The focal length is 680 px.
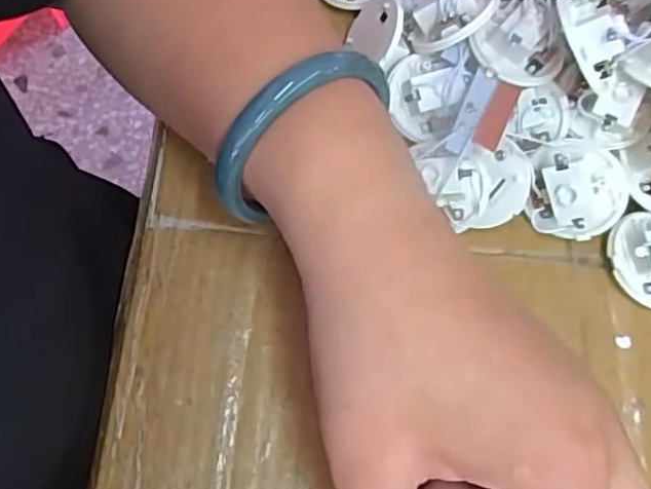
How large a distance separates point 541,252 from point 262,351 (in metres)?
0.117

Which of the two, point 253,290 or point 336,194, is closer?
point 336,194

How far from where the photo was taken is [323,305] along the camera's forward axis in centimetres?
19.8

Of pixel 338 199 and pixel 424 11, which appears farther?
pixel 424 11

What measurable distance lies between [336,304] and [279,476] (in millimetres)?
89

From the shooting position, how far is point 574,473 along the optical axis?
0.183 m

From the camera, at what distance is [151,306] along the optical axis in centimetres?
26.7

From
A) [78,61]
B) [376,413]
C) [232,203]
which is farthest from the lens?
[78,61]

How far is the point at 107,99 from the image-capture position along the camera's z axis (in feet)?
3.835

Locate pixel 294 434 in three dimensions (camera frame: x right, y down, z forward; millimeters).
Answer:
(-13, 68, 259)

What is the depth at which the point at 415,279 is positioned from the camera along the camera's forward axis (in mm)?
191

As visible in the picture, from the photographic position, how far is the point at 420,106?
0.892 feet

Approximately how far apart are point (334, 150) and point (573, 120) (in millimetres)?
121

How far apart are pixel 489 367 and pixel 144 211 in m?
0.157

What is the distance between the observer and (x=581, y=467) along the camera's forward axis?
18.4cm

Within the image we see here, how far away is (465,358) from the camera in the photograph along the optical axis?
184 mm

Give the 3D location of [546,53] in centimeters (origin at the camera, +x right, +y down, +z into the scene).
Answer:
(8.5, -7.5, 26.9)

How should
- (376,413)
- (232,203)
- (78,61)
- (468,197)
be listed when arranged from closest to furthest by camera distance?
(376,413) < (232,203) < (468,197) < (78,61)

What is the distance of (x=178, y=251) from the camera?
0.898 ft

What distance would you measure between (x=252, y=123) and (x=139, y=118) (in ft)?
3.324

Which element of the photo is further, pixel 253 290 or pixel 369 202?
pixel 253 290

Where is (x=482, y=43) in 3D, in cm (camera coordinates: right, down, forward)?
(6.0, -7.9, 26.8)
